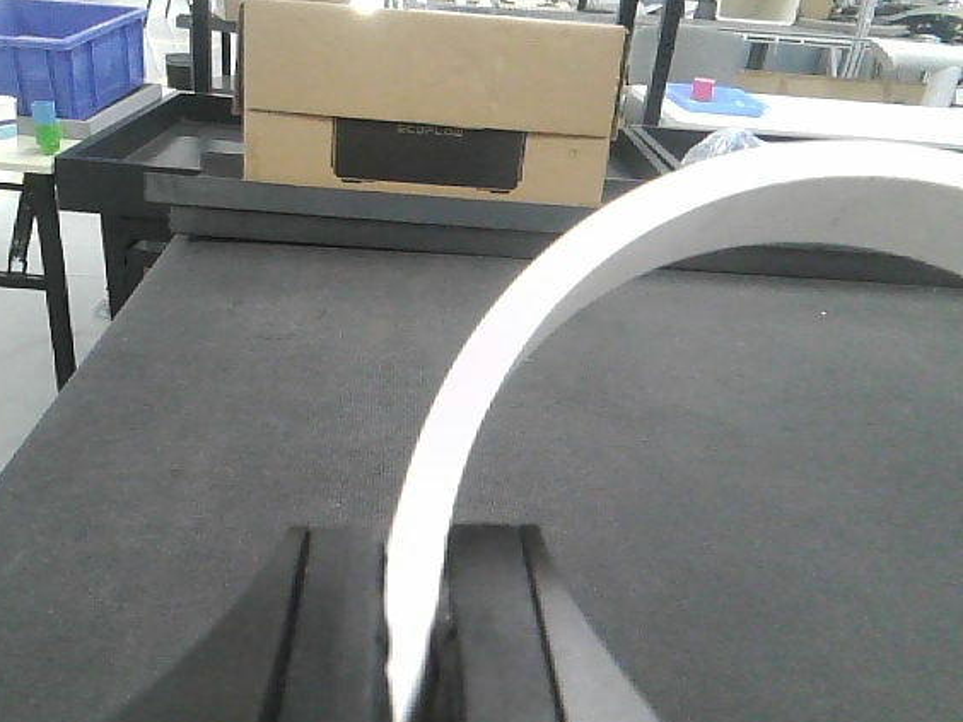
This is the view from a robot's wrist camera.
<question>how wide the cardboard box is? Answer in inches. Digits only.</question>
<answer>8.5</answer>
<question>The cardboard box: how long? Answer in inches. Digits only.</question>
<answer>17.9</answer>
<question>Estimate how far from the lens the cardboard box is. Answer in inches. Digits only.</question>
<answer>41.1</answer>
<question>which one is more distant the white curved PVC pipe or the blue bin</question>
<answer>blue bin</answer>
